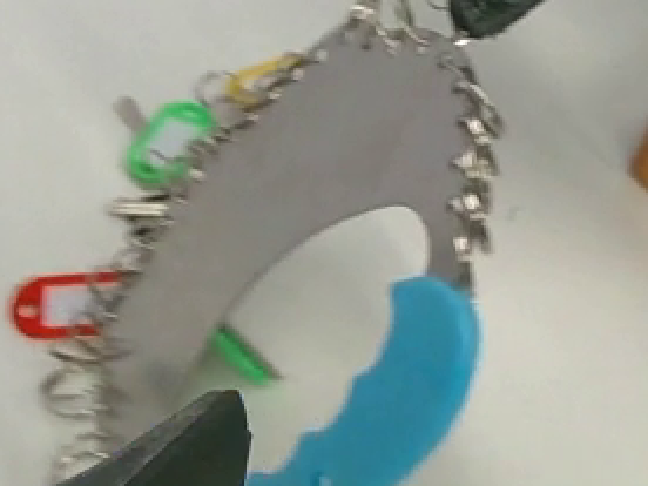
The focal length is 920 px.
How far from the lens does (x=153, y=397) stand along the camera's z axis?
29.0 centimetres

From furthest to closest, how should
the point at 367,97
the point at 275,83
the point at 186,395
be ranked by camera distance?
the point at 186,395
the point at 275,83
the point at 367,97

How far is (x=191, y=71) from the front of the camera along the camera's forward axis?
16.44 inches

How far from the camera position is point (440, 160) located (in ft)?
0.695

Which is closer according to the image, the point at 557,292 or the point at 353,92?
the point at 353,92

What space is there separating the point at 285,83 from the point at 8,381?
13.7 cm

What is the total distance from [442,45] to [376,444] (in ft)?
0.310

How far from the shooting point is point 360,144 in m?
0.234

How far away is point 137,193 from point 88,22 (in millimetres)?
105

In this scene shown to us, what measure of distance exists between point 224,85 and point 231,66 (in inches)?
0.54

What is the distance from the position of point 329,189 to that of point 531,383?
13.2 cm

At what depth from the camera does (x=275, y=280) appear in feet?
1.145

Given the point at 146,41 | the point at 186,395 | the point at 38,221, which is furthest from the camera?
the point at 146,41

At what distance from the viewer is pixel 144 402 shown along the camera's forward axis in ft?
0.960

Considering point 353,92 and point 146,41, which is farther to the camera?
point 146,41

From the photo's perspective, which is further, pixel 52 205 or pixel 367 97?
pixel 52 205

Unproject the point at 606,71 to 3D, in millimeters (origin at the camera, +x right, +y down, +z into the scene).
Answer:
(142, -86, 450)

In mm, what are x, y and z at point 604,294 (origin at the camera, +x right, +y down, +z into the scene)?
(113, 21, 359)

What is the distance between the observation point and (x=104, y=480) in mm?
108

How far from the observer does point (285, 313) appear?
340 millimetres

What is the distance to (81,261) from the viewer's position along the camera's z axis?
0.347m

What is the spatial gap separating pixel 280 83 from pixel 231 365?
0.349 ft

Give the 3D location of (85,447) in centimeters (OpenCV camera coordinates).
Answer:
(-7.4, 6.5, 30.0)
